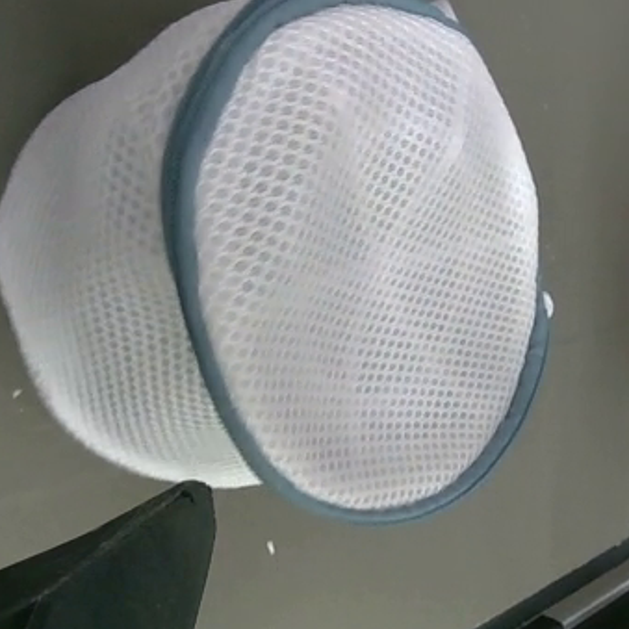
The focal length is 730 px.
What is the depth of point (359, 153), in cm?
19.7
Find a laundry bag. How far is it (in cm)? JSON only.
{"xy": [264, 242], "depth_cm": 17.7}
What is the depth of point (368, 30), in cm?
19.3
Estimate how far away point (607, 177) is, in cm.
47.0
